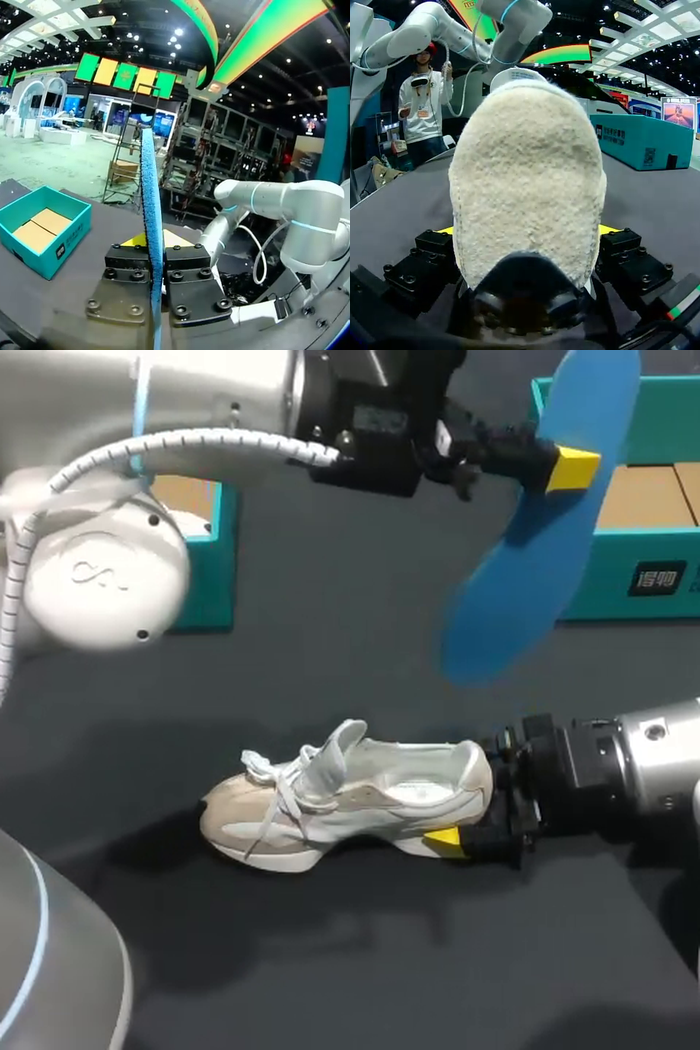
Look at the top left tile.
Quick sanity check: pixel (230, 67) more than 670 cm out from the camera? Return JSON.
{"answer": false}

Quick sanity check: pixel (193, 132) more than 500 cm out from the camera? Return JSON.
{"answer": false}

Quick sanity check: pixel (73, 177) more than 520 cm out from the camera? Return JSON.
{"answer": false}

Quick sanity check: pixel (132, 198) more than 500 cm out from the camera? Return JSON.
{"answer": false}

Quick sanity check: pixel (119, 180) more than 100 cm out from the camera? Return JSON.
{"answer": true}

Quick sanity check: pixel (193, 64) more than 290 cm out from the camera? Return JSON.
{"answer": true}

